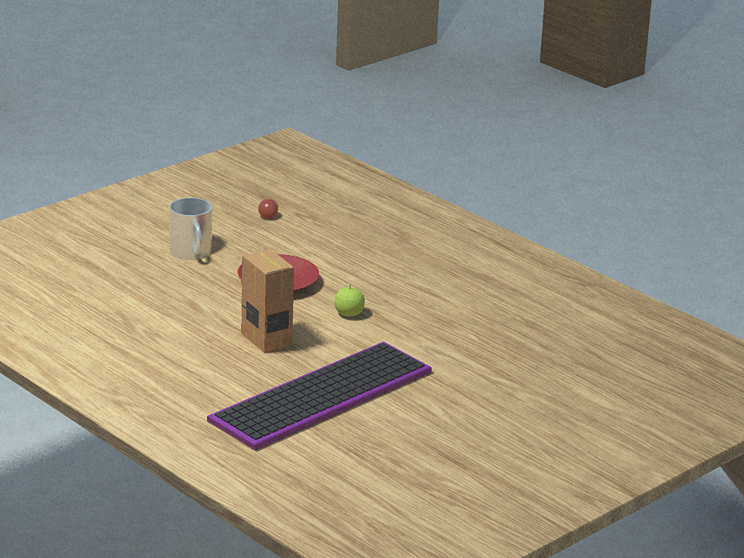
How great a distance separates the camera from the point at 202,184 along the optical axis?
487.3 cm

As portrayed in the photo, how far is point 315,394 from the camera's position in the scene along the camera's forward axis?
4037mm

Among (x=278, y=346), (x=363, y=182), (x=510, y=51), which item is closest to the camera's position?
(x=278, y=346)

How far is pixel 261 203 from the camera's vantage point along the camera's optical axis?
4.712m

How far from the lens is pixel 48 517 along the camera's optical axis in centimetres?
508.3

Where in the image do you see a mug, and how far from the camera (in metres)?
(190, 228), 4.510 metres

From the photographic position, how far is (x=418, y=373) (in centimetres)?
413.3

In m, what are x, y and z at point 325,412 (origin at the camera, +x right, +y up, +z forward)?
(-0.082, -0.238, 3.989)

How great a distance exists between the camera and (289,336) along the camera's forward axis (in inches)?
166.12

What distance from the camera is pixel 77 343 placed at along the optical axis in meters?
4.212

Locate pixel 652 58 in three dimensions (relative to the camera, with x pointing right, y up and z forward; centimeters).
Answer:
(98.5, 77.3, 782.3)

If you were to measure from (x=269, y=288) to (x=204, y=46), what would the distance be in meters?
3.739

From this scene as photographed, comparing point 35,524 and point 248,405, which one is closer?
point 248,405

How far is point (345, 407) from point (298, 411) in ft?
0.298

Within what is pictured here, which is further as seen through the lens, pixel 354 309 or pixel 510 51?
pixel 510 51

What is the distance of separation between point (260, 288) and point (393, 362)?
284 mm

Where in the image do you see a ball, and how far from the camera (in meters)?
(268, 208), 4.704 meters

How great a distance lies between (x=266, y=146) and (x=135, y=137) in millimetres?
2032

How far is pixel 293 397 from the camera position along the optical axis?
402.7 centimetres
